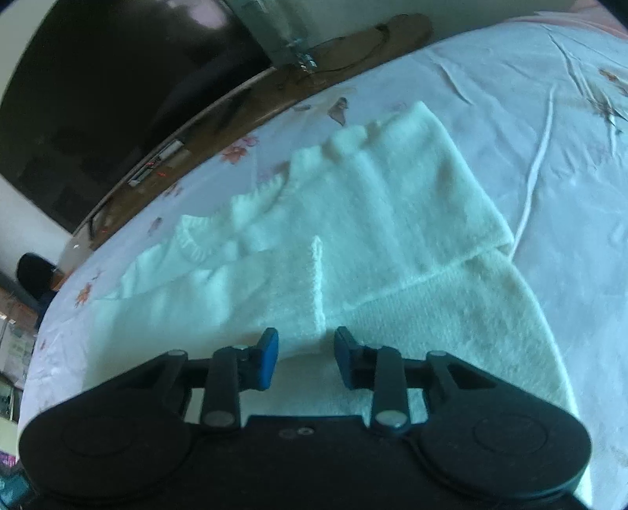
The range from the camera to the surface at (128, 186) is thirty-eight inches.
The estimated depth of the surface at (505, 369) from the camera is four inches.
The camera sees the surface at (284, 86) at a depth of twenty-eight inches.
As for the surface at (328, 285) and the surface at (345, 342), the farther away is the surface at (328, 285).
From the lens, the surface at (450, 376) is about three inches away.
